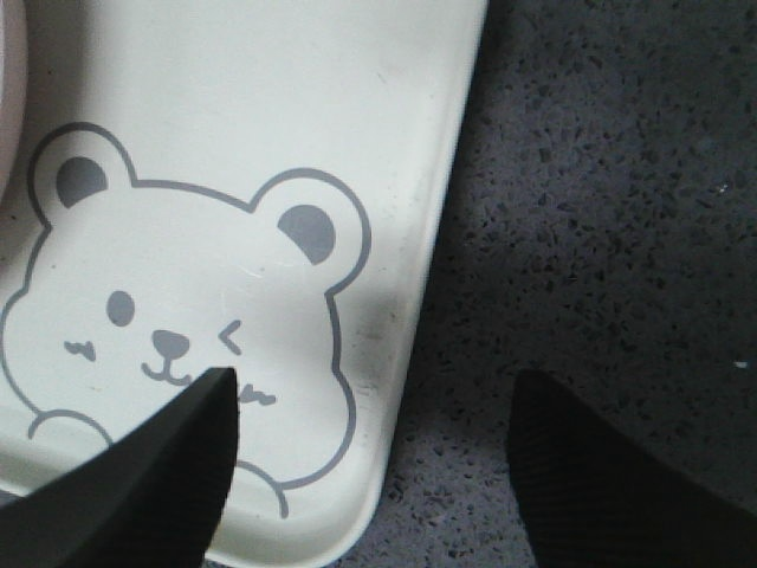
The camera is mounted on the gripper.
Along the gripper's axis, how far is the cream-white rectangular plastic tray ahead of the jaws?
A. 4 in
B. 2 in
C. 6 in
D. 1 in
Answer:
B
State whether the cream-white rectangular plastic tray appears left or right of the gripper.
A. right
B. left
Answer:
B
